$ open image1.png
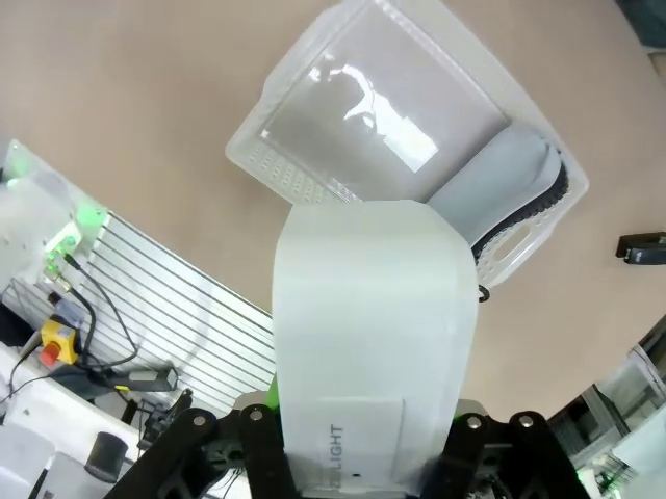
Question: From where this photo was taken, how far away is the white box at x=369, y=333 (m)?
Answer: 0.075

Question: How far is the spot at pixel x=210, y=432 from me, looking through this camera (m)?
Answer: 0.094

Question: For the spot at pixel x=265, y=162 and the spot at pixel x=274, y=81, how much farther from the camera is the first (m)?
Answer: 0.057

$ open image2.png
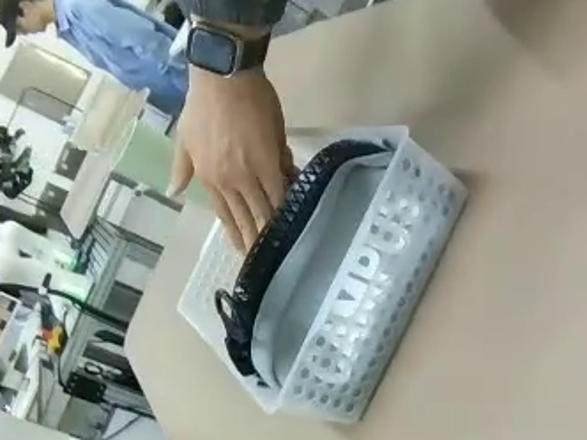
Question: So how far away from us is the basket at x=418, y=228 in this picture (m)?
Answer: 0.441

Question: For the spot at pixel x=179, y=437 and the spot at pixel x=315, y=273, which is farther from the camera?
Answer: spot at pixel x=179, y=437

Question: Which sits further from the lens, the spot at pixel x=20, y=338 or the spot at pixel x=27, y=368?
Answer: spot at pixel x=20, y=338

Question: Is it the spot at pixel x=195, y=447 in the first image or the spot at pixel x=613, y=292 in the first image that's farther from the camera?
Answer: spot at pixel x=613, y=292 in the first image

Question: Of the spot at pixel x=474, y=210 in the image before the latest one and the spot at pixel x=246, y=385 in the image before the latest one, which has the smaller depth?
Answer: spot at pixel x=474, y=210 in the image before the latest one

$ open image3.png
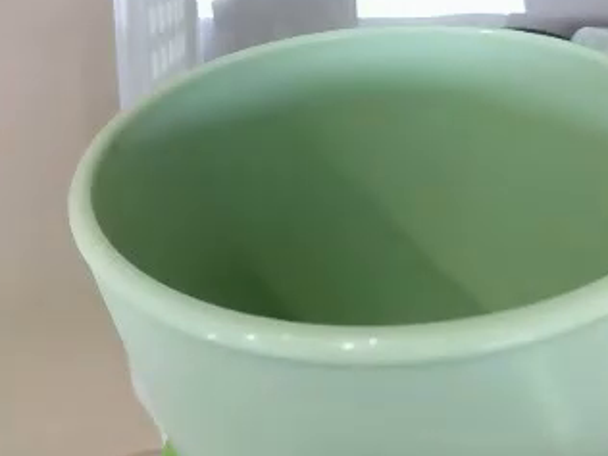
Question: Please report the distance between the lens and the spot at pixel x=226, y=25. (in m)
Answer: 0.242

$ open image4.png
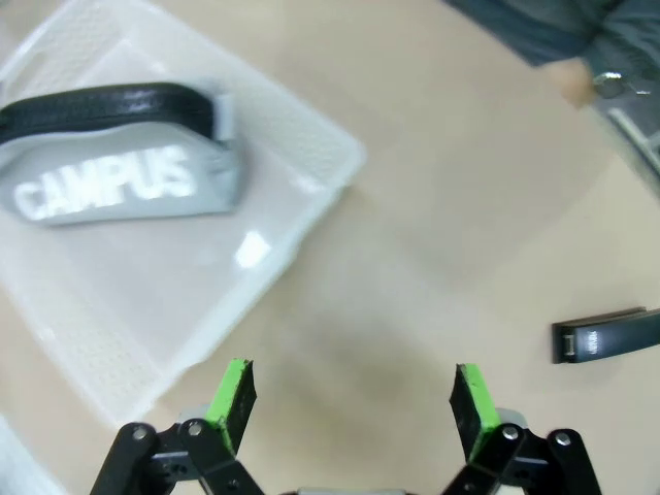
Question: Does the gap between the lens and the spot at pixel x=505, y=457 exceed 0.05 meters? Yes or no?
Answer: yes

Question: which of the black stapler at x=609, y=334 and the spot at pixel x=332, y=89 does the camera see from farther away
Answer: spot at pixel x=332, y=89

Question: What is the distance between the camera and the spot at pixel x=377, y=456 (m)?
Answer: 0.242

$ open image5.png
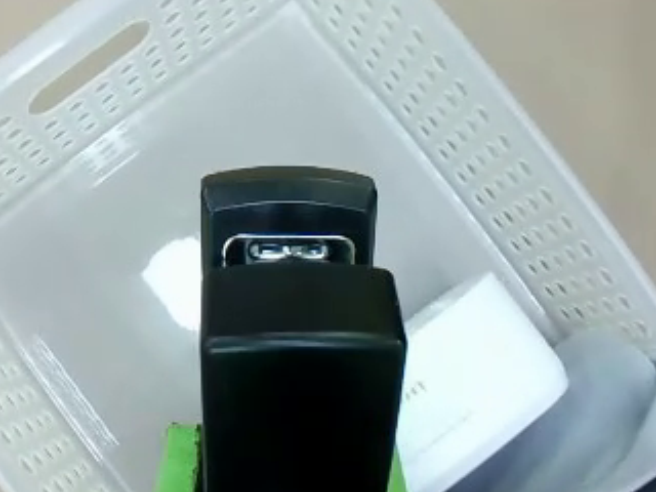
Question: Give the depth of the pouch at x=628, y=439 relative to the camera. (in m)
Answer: 0.231

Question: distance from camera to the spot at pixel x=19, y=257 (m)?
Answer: 0.292

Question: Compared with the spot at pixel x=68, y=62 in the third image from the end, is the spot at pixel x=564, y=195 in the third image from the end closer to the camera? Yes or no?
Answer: yes

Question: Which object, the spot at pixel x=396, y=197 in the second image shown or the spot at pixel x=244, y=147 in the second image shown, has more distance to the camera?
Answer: spot at pixel x=244, y=147 in the second image shown

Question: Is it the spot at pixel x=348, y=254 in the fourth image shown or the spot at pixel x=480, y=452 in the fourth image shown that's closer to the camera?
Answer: spot at pixel x=480, y=452 in the fourth image shown

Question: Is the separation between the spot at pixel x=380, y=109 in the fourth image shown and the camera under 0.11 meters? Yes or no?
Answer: no

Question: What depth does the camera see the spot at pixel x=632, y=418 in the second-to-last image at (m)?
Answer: 0.244

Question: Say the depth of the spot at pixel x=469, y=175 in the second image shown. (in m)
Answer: 0.465

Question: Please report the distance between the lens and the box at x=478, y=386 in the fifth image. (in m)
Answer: 0.234

